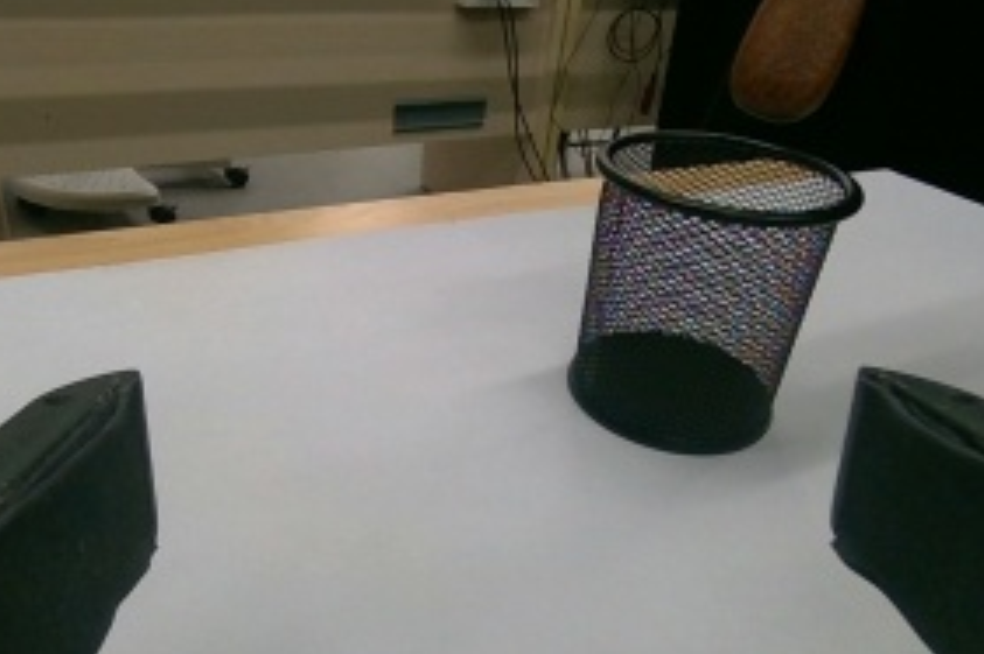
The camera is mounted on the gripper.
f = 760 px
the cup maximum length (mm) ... 124
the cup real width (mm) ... 76
